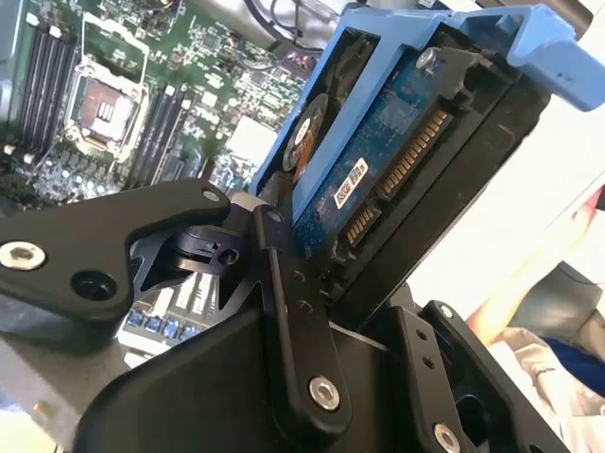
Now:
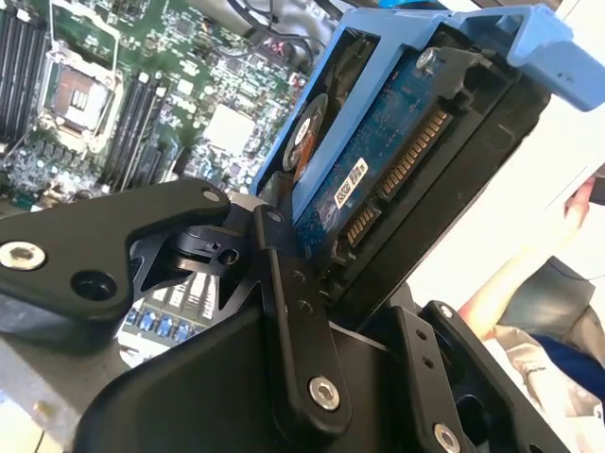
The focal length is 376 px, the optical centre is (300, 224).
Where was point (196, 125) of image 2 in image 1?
[219, 136]
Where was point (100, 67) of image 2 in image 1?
[127, 80]
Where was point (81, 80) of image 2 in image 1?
[108, 93]
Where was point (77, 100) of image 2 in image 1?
[104, 112]
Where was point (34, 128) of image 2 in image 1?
[60, 140]
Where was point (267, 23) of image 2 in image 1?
[292, 37]
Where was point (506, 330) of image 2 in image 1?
[512, 331]
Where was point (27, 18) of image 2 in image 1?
[59, 34]
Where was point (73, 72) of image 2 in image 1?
[100, 85]
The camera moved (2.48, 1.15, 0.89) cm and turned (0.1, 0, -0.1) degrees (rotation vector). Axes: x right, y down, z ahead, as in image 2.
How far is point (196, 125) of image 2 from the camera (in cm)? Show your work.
In image 1: (219, 136)
Lens distortion: small
With the camera's turn undone = (219, 136) rotated by (-0.1, 0, 0.1) degrees = (219, 137)
Disparity in x = 219 - 196 = 23 px
Pixels from centre = 219 - 300 = -81 px
Depth = (focal length × move right - pixels from centre × move ahead) / disparity = (376 × 2.48 - (-81) × 0.89) / 23 = (932.48 - (-72.09)) / 23 = 1004.57 / 23 = 43.7 cm
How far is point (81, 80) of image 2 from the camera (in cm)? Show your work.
In image 1: (108, 93)
Lens distortion: small
With the camera's turn undone = (108, 93) rotated by (-0.1, 0, 0.1) degrees = (108, 93)
Disparity in x = 108 - 81 = 27 px
Pixels from centre = 108 - 300 = -192 px
Depth = (focal length × move right - pixels from centre × move ahead) / disparity = (376 × 2.48 - (-192) × 0.89) / 27 = (932.48 - (-170.88)) / 27 = 1103.36 / 27 = 40.9 cm
